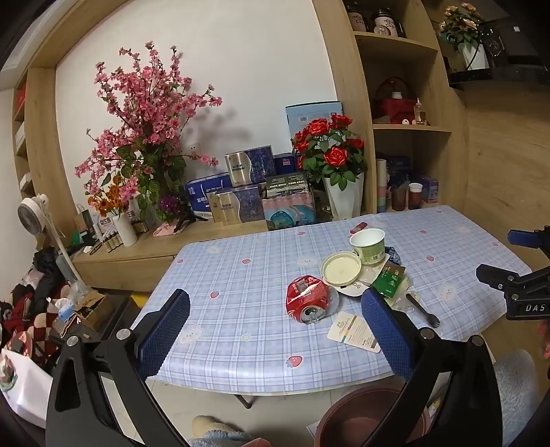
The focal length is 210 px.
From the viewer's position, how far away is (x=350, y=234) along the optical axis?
2.283 ft

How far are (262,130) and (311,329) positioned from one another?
0.957m

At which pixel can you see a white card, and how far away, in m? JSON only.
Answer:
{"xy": [355, 332], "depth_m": 0.360}

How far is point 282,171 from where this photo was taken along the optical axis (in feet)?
3.267

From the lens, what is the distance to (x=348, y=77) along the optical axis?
2.174 feet

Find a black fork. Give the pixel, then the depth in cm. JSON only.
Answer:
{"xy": [424, 309], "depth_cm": 32.7}

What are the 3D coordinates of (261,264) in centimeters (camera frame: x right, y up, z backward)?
(-3.7, -11.0, -63.5)

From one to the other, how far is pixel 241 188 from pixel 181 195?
38.3cm

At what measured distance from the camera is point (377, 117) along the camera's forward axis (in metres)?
0.851

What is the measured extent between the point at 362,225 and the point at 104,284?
1.585 metres

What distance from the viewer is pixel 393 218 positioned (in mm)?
735

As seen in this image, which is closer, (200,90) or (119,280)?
(200,90)

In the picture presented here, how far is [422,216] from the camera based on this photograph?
27.71 inches

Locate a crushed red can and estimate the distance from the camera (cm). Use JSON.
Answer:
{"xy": [305, 299], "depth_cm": 42.2}

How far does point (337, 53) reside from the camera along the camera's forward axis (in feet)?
2.205

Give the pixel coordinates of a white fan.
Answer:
(36, 213)

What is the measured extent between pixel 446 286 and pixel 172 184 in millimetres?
1324

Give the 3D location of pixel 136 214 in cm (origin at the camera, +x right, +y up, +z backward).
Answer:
(-87.0, 9.3, -113.9)

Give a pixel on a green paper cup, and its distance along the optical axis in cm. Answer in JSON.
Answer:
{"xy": [367, 244], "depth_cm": 42.5}

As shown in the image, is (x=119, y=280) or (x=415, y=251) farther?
(x=119, y=280)

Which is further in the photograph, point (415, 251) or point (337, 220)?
point (337, 220)

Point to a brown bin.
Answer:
[371, 416]

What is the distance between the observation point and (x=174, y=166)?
3.283 ft
